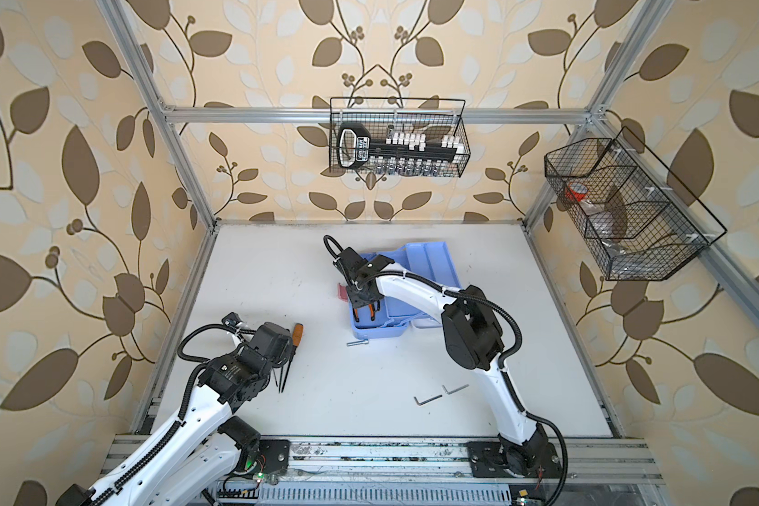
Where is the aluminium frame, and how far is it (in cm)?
(210, 213), 123.0 cm
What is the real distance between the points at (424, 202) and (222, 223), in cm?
74.9
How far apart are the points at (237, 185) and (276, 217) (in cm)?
18.7
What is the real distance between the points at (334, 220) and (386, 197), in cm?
21.7
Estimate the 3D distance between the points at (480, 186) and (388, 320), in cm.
58.7
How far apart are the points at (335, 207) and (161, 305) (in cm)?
64.0
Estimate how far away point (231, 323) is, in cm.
68.7
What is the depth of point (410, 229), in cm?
121.8
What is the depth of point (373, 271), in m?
0.72
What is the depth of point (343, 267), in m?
0.80
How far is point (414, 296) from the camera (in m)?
0.64
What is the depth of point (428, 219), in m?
1.26
